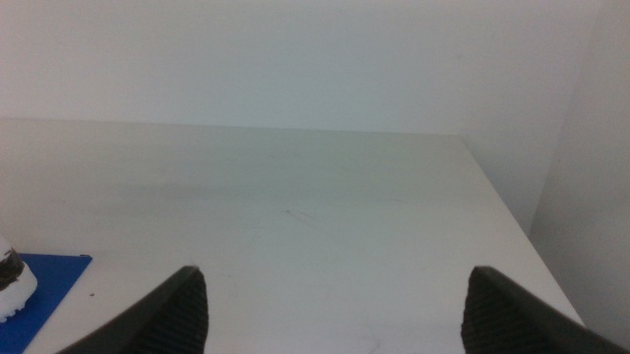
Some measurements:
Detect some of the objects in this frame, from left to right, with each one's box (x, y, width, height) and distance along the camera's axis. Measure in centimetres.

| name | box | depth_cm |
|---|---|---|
| blue mat | [0, 254, 92, 100] | 36.3 |
| white and black object | [0, 236, 37, 87] | 31.9 |

